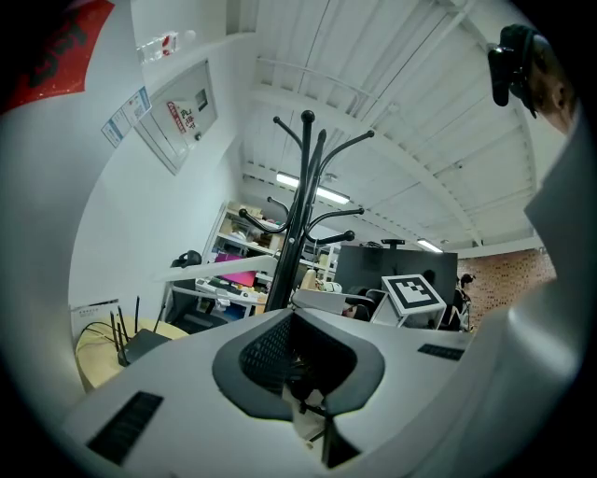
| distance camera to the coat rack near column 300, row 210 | 0.31 m |
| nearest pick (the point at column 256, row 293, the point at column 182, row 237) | the point at column 182, row 237 |
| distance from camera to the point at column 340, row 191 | 2.67 m |
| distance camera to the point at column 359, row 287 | 1.36 m |
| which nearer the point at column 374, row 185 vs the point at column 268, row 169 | the point at column 374, row 185 |
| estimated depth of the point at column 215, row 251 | 2.01 m |
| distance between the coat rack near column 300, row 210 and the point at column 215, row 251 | 2.13 m |
